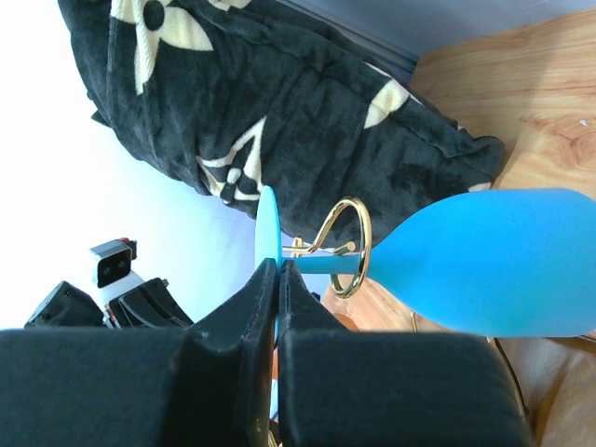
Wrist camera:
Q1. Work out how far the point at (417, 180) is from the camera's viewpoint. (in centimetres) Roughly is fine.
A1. ~46 centimetres.

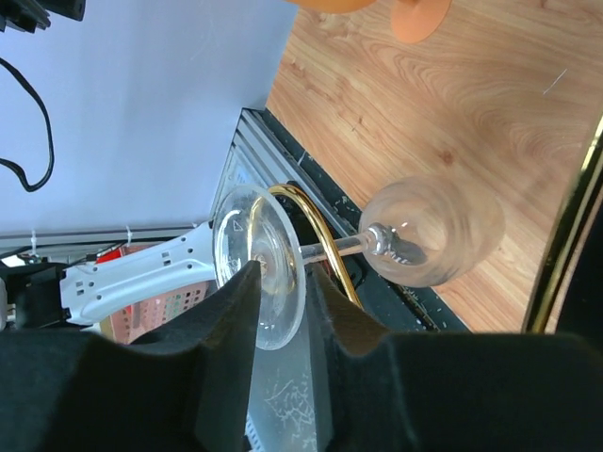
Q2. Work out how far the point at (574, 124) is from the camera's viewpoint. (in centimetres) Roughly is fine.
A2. ~28 centimetres.

